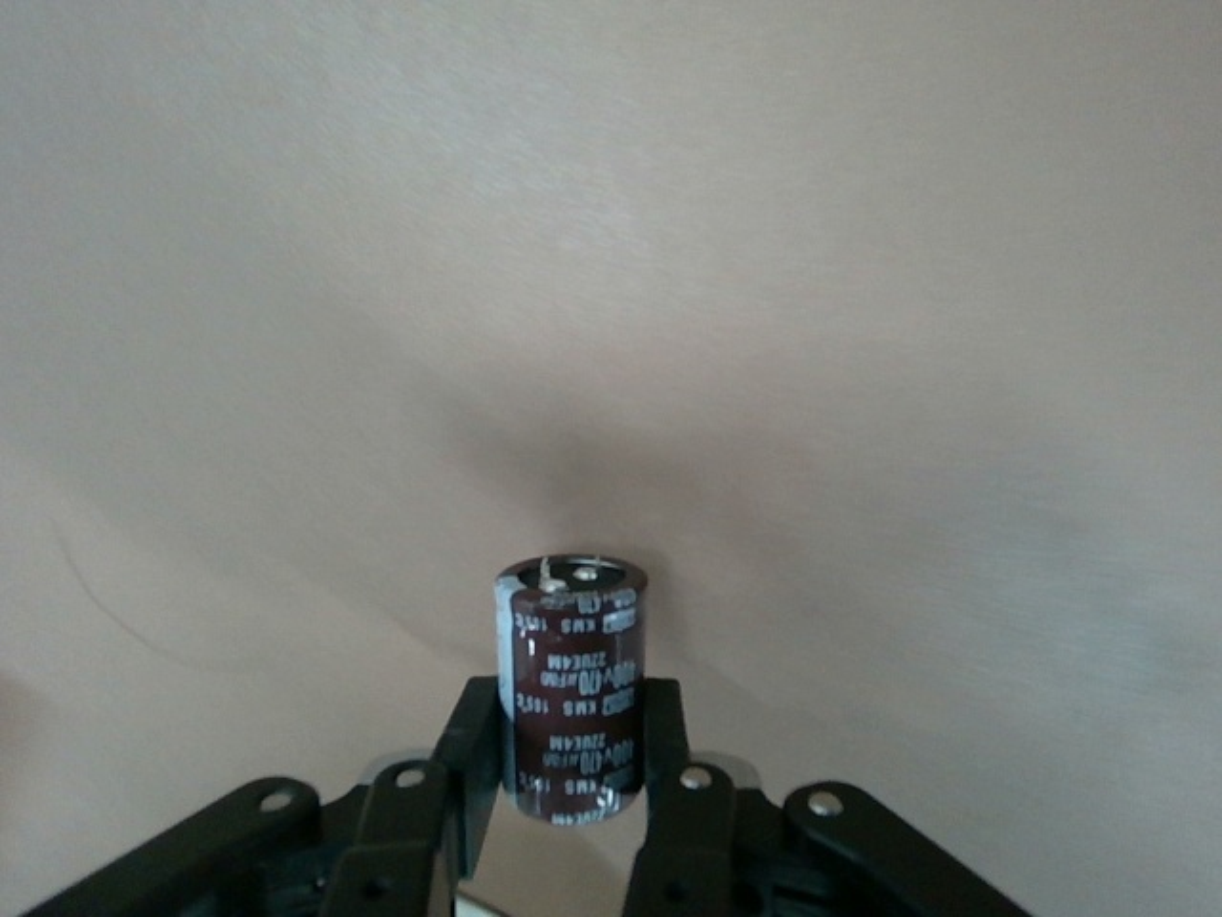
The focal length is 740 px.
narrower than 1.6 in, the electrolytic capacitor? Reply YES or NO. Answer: YES
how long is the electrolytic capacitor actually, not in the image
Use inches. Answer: Around 2.0 in
